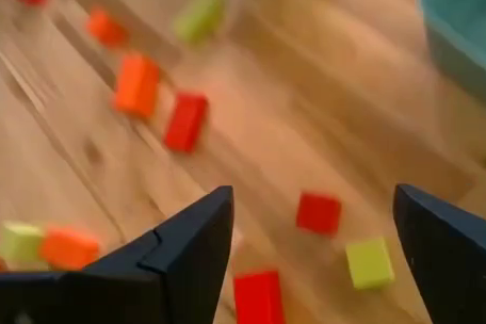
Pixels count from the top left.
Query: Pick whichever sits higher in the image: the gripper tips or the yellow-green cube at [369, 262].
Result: The gripper tips
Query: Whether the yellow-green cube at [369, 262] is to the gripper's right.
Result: Yes
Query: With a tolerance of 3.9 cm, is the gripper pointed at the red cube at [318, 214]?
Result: No
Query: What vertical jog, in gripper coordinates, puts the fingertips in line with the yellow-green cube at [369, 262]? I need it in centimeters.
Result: down 11.4
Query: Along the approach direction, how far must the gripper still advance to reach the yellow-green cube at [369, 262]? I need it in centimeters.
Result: 10.5
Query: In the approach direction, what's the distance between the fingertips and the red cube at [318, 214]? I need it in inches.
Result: 5.3
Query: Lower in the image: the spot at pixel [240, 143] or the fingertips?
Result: The fingertips
